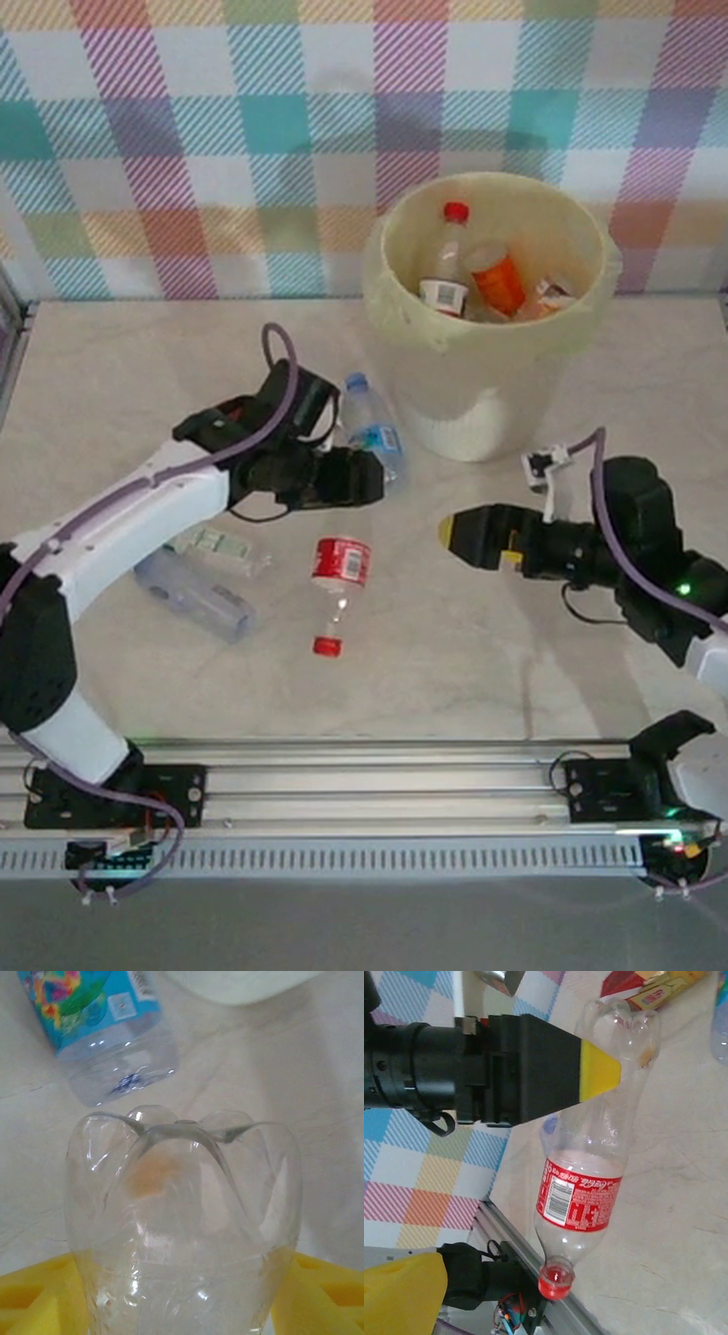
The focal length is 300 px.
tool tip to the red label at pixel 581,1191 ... 5 inches
